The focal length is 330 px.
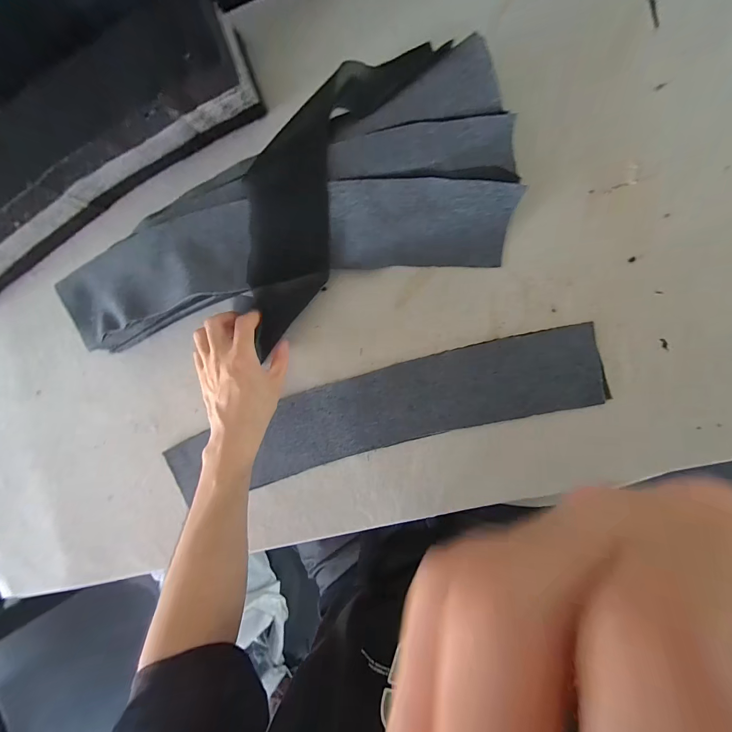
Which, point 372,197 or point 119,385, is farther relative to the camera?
point 119,385

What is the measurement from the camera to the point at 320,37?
37.2 centimetres

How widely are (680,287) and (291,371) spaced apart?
0.416m

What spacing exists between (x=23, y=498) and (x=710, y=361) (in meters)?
0.840

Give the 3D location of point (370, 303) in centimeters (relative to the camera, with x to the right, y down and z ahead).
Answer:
(0.5, -7.1, 37.5)

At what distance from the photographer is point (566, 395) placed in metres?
0.351

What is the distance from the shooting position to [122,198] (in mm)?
411

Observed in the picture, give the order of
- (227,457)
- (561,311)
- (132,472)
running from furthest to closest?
(132,472), (561,311), (227,457)

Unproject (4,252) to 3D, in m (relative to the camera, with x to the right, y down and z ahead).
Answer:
(-0.435, -0.136, 0.397)

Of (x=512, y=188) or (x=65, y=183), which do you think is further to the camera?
(x=65, y=183)

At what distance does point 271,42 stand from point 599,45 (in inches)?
13.89

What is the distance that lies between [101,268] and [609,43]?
0.588m

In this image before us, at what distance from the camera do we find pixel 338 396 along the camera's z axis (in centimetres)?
38.7

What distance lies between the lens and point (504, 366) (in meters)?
0.359

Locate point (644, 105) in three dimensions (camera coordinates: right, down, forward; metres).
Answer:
(0.283, -0.265, 0.335)

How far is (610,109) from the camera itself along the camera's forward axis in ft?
1.130

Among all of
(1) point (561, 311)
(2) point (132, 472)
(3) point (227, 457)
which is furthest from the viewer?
(2) point (132, 472)

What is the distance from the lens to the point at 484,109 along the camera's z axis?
1.003 feet

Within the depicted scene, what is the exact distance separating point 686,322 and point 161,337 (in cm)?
58.6

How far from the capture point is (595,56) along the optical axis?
0.345m

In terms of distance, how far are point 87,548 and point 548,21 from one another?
2.754 ft

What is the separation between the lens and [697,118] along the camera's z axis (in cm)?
32.6

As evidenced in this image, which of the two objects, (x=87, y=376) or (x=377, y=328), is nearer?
(x=377, y=328)
